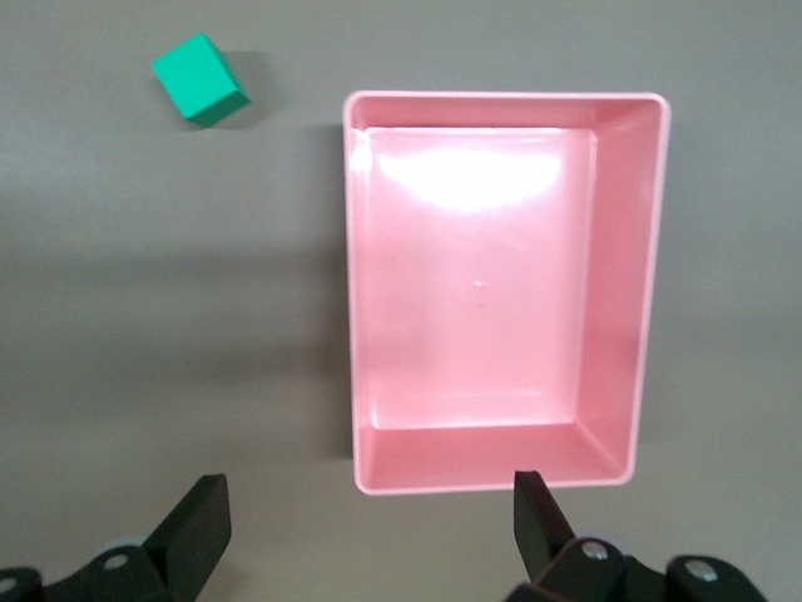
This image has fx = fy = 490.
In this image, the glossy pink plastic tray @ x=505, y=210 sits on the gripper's right.
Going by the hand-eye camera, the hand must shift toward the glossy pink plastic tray up.
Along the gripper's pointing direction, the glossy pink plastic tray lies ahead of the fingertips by 31.4 centimeters.
